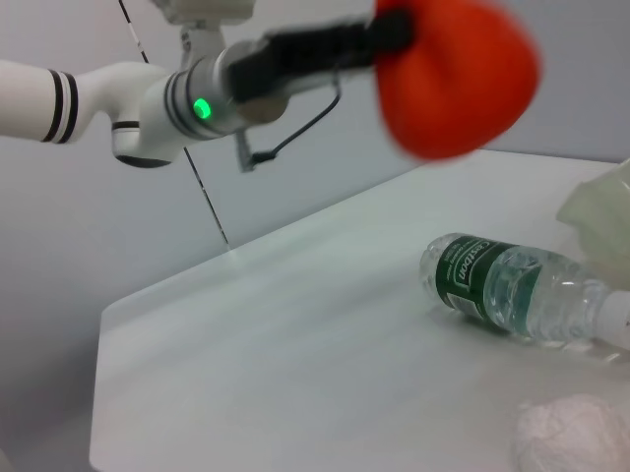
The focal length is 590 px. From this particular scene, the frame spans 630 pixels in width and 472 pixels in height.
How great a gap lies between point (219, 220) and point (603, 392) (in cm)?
63.9

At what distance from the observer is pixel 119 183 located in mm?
833

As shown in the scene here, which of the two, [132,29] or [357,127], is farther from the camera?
[357,127]

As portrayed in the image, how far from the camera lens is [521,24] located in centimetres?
71.6

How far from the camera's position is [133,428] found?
0.496 meters

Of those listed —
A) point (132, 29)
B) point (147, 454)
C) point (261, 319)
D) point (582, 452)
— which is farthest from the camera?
point (132, 29)

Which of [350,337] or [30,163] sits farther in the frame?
[30,163]

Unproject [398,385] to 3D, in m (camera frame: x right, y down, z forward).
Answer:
(0.054, 0.104, 0.419)

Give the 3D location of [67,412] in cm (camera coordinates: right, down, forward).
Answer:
(-37.4, 25.8, 88.7)

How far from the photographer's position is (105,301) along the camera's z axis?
861 millimetres

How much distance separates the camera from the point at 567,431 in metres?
0.326

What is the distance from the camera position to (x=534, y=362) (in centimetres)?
39.1

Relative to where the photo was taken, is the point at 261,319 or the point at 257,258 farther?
the point at 257,258

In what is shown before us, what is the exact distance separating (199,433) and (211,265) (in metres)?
0.415

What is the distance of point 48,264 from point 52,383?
0.182 metres

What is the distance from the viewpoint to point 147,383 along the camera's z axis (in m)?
0.565

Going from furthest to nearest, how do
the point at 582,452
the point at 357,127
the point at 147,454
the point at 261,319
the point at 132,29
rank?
the point at 357,127 > the point at 132,29 > the point at 261,319 > the point at 147,454 > the point at 582,452

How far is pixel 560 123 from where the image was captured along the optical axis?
2.392 ft

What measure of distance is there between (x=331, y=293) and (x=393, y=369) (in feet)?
0.582

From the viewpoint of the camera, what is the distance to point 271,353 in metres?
0.532

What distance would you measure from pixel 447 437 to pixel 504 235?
28.6 centimetres

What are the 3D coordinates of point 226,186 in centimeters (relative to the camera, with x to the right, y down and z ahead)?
(-14.0, -7.6, 88.0)

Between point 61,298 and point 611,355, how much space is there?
71.9 centimetres
